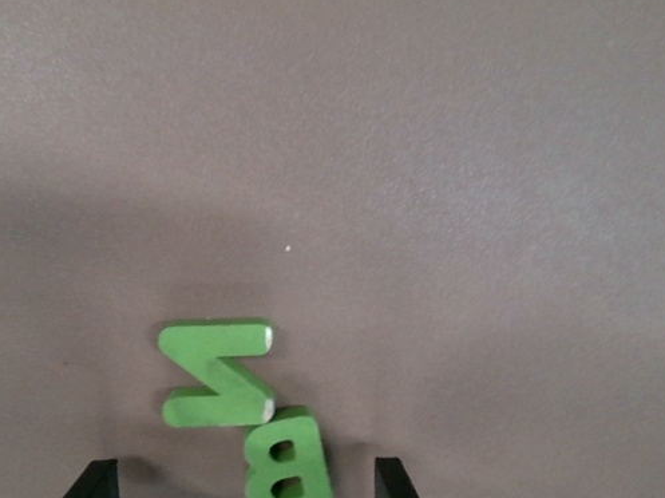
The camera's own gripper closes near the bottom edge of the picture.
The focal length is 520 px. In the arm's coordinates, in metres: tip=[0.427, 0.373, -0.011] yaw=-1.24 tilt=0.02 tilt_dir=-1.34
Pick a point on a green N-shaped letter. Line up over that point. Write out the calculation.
Green N-shaped letter: pixel (233, 398)
Spot straight below the gripper: (245, 474)
Error right in the picture: about -0.003 m
Error up in the picture: about 0.029 m
Picture right, in the arm's axes = (cos(yaw), sin(yaw)) = (cos(-1.24), sin(-1.24)) = (0.325, -0.946)
Picture up, in the arm's axes = (-sin(yaw), cos(yaw)) = (0.946, 0.325)
Move = error right * picture right + error up * picture up = -0.003 * (0.325, -0.946) + 0.029 * (0.946, 0.325) = (0.026, 0.012) m
Goal = tip + move = (0.427, 0.373) + (0.026, 0.012) = (0.453, 0.385) m
Length of the move = sqrt(0.026^2 + 0.012^2) = 0.029 m
Already lined up (within 0.02 m)? 0.029 >= 0.02, so no
